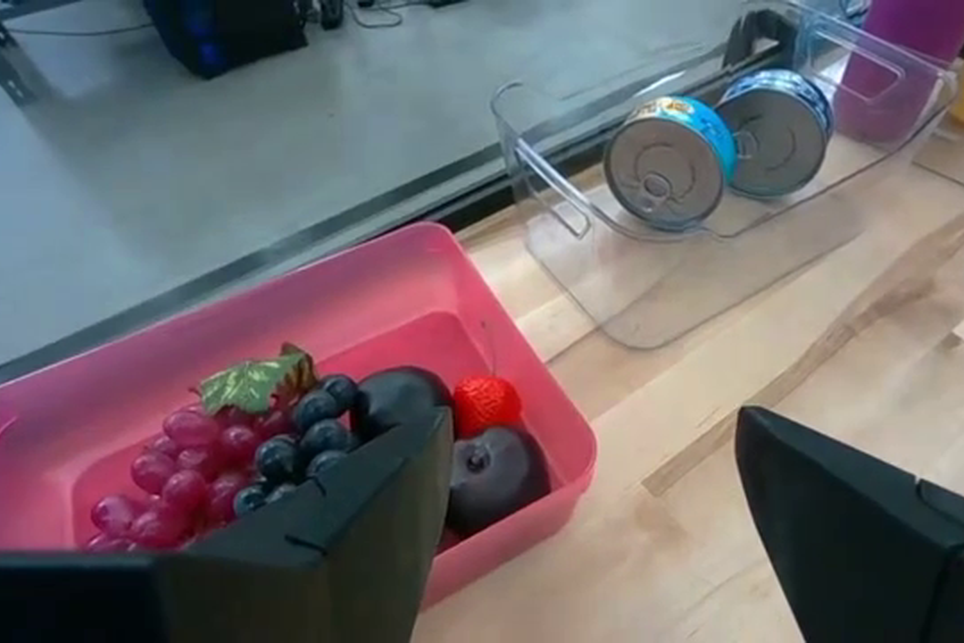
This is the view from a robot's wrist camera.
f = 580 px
Q1. sideways offset the small red fruit at pixel [484, 402] vs gripper
Measure in metres. No need to be exact.
A1. left: 0.04 m

Q2. Question for the scene: gripper goes 0.068 m ahead in its facing direction — is the small red fruit at pixel [484, 402] still beyond it?
A2. yes

